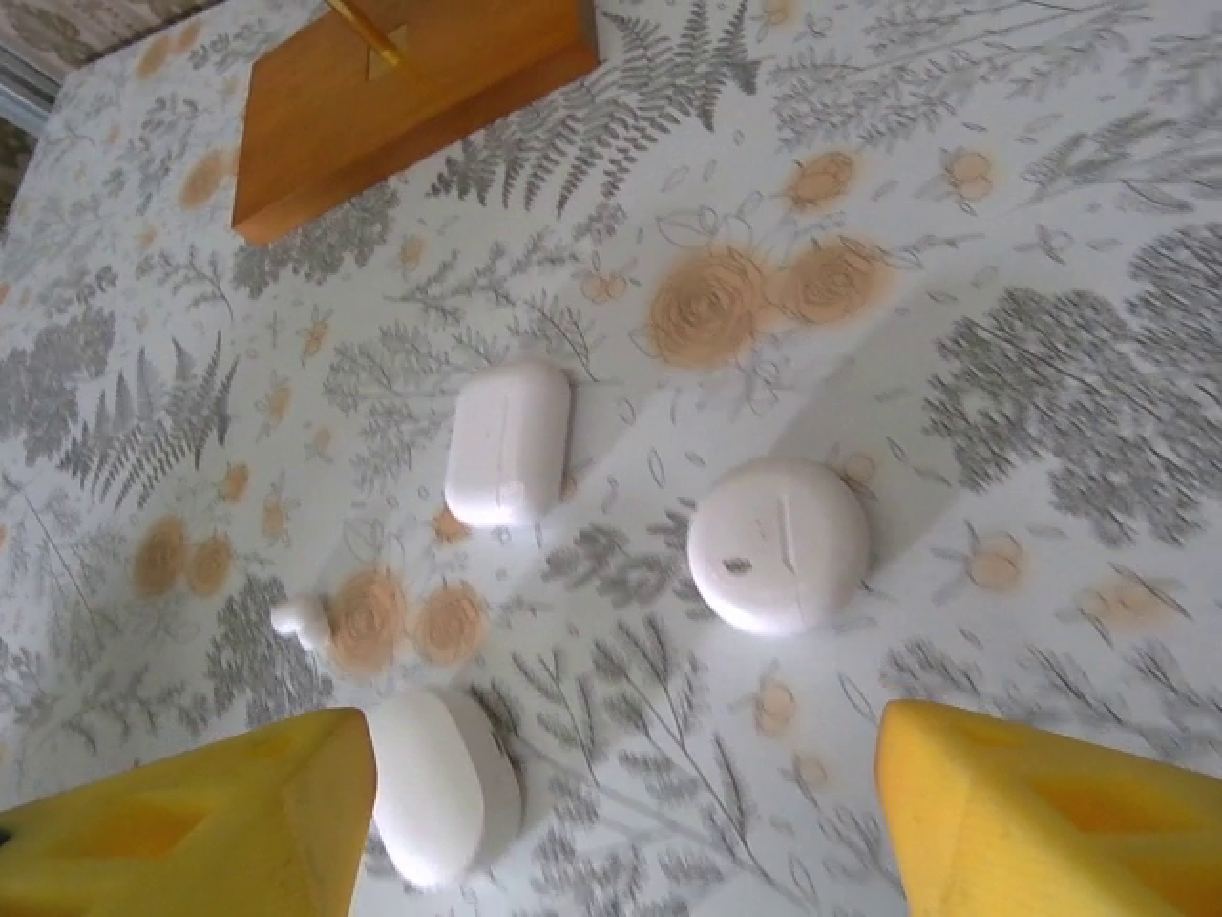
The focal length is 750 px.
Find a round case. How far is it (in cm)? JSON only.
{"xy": [778, 545], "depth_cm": 19.5}
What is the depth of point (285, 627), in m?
0.288
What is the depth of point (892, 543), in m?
0.203
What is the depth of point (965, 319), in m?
0.211
